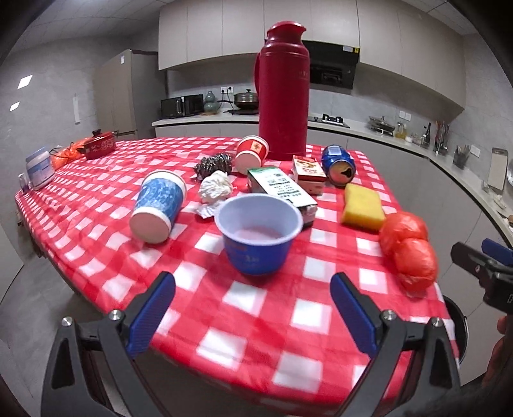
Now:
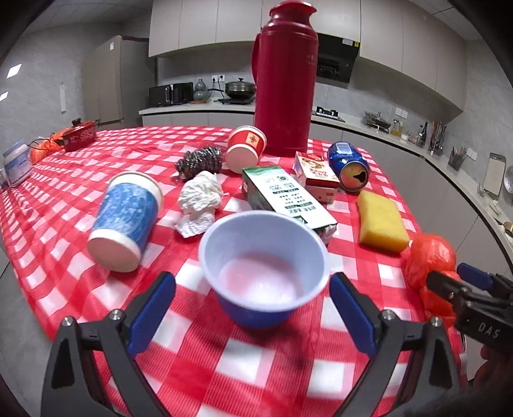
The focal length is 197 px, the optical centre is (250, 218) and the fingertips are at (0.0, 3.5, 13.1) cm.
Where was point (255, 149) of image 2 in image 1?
[258, 154]
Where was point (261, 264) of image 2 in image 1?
[259, 233]
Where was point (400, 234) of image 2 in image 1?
[377, 215]
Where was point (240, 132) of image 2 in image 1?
[246, 141]
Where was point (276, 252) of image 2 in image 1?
[269, 224]
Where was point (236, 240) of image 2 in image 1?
[241, 214]
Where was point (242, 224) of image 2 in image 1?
[244, 202]
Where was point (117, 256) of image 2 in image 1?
[153, 229]
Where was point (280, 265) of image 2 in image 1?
[273, 233]
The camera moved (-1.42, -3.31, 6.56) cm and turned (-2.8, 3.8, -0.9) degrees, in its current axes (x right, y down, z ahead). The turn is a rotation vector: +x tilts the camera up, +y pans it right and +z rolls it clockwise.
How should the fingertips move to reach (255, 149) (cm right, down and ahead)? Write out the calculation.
In image 1: (258, 154)
Lens distortion: small
With the camera's turn undone = (258, 154) rotated by (2.8, -3.8, 0.9) degrees = (246, 143)
Parallax in x = 246 - 255 = -9 px, too small to triangulate
Depth ≈ 30.0 cm
Right of the camera ≈ 0.8 cm
Down from the camera ≈ -11.1 cm
Offset = (right, down, depth) - fingertips = (0.8, -11.1, 30.0) - (0.0, 3.5, 13.1) = (0.8, -14.6, 16.9) cm
Is that point where the fingertips would close? no
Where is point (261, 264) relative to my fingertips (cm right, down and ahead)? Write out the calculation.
In image 1: (259, 233)
Lens distortion: small
With the camera's turn undone = (259, 233) rotated by (2.8, -3.8, 0.9) degrees = (246, 223)
Parallax in y = 223 - 264 = -41 px
Pixels from centre = 223 - 218 = 5 px
Depth = (focal length * move down - pixels from centre * move ahead) / parallax = (197 * (-3.31) - 5 * 6.56) / (-41) = (-652.07 - 32.8) / (-41) = -684.87 / (-41) = 16.7 cm
Right of the camera = (x - centre x) * depth / focal length = (261 - 250) * 16.7 / 197 = 0.9 cm
Down from the camera = (y - centre y) * depth / focal length = (264 - 218) * 16.7 / 197 = 3.9 cm
Offset = (right, down, depth) - fingertips = (0.9, 3.9, 16.7) - (0.0, 3.5, 13.1) = (0.9, 0.4, 3.6) cm
Is that point where the fingertips would close? no
